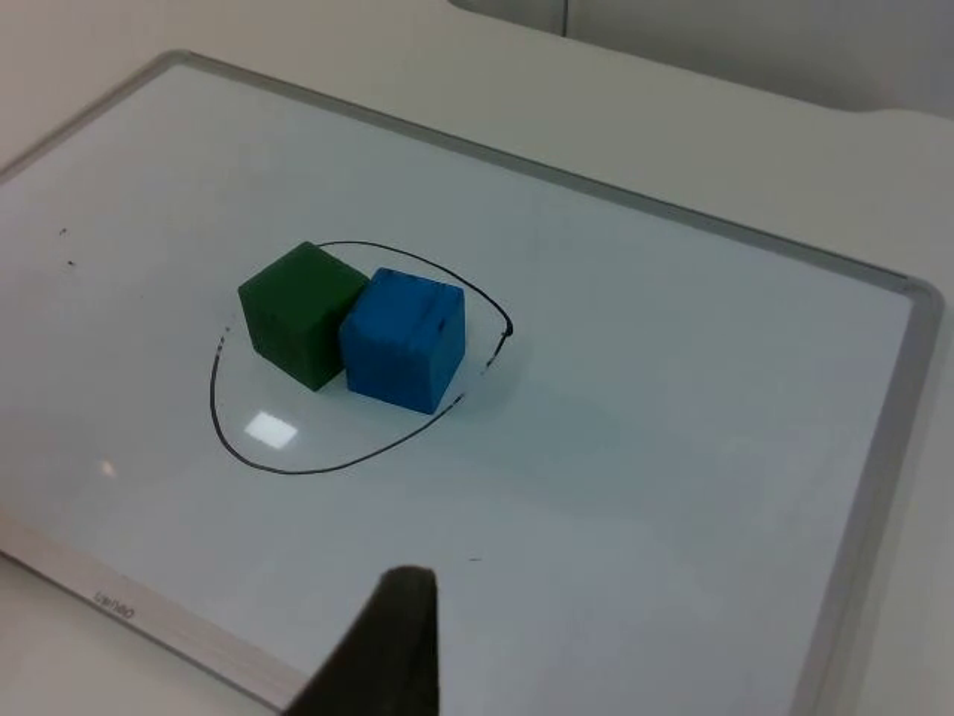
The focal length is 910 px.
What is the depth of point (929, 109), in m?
0.688
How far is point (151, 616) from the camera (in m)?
0.403
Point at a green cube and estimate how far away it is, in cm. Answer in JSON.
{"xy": [303, 312], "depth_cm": 45.4}
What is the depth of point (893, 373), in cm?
49.4
